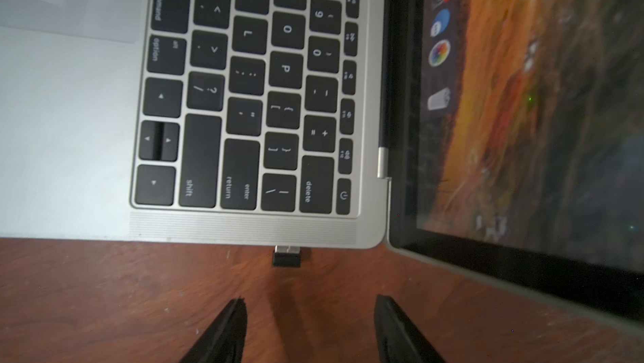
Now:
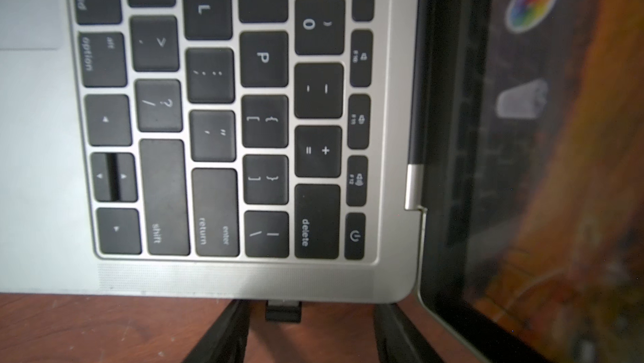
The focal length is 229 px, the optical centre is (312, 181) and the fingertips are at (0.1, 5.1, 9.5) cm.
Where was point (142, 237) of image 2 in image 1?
[175, 190]
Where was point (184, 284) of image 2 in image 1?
[207, 231]
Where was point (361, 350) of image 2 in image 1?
[344, 300]
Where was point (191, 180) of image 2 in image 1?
[223, 147]
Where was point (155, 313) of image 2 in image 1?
[168, 269]
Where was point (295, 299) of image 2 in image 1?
[297, 245]
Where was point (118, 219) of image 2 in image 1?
[156, 175]
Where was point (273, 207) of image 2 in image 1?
[285, 171]
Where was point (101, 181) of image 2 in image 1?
[147, 143]
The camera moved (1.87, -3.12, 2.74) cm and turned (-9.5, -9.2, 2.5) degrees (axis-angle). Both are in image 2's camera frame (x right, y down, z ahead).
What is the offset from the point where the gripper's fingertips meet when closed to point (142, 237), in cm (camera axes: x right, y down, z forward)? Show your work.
Same point in image 1: (175, 190)
Lens distortion: small
Without the rotation = (175, 190) rotated by (9.5, 9.2, -2.5) degrees = (220, 157)
Disparity in y = 157 - 237 = -80 px
Pixels from centre = 157 - 181 = -24 px
Depth = (focal length * move down - pixels from centre * move ahead) / disparity = (229 * (-3.12) - (-24) * 2.74) / (-80) = (-714.48 - (-65.76)) / (-80) = -648.72 / (-80) = 8.1 cm
Right of the camera ≈ -6.0 cm
Down from the camera ≈ 1.8 cm
From the fingertips = (right, down, depth) - fingertips = (-6.0, 1.8, 8.1) - (0.1, 5.1, 9.5) = (-6.1, -3.3, -1.4) cm
Between the fingers? no
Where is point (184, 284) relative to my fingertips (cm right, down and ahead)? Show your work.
Same point in image 1: (207, 231)
Lens distortion: small
Without the rotation = (207, 231) rotated by (9.5, 9.2, -2.5) degrees = (252, 194)
Disparity in y = 194 - 284 = -90 px
Pixels from centre = 194 - 181 = 13 px
Depth = (focal length * move down - pixels from centre * move ahead) / disparity = (229 * (-3.12) - 13 * 2.74) / (-90) = (-714.48 - 35.62) / (-90) = -750.1 / (-90) = 8.3 cm
Right of the camera ≈ -4.6 cm
Down from the camera ≈ 3.5 cm
From the fingertips = (right, down, depth) - fingertips = (-4.6, 3.5, 8.3) - (0.1, 5.1, 9.5) = (-4.7, -1.6, -1.2) cm
Between the fingers? no
